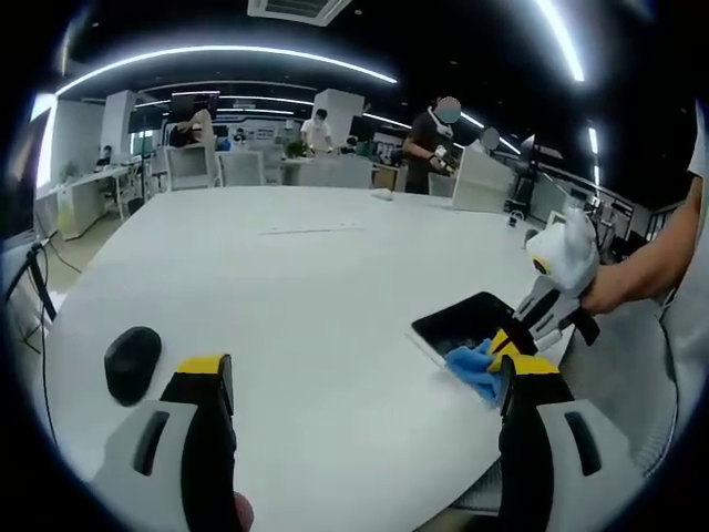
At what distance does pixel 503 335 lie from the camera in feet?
0.778

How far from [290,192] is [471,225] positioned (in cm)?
93.6

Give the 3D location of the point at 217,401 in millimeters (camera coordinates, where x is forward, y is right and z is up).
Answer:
(60, -52, -49)

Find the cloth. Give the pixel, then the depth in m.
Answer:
[474,368], 0.234 m

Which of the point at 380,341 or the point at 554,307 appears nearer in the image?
the point at 554,307

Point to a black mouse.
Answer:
[131, 364]

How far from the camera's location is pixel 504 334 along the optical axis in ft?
0.774

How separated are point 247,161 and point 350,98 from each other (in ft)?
11.799

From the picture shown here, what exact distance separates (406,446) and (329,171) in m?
2.544

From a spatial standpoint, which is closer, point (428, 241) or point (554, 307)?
point (554, 307)

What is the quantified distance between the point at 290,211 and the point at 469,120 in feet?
15.064

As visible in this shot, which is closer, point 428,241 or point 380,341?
point 380,341

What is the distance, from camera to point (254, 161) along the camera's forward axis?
61.28 inches

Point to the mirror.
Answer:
[465, 319]

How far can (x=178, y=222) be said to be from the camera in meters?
0.547

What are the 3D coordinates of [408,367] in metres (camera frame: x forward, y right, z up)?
(0.264, 0.055, -0.129)

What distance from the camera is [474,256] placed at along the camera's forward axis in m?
0.692

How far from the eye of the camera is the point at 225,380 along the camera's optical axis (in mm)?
77

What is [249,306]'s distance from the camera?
312 mm

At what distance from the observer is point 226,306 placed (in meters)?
0.298
